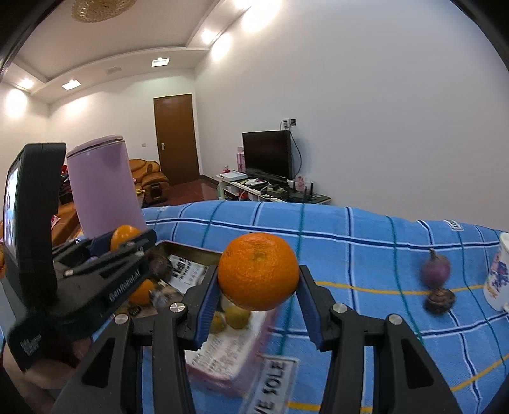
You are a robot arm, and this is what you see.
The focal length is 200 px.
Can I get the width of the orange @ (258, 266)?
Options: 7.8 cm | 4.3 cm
4.3 cm
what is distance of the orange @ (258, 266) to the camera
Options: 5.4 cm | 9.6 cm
9.6 cm
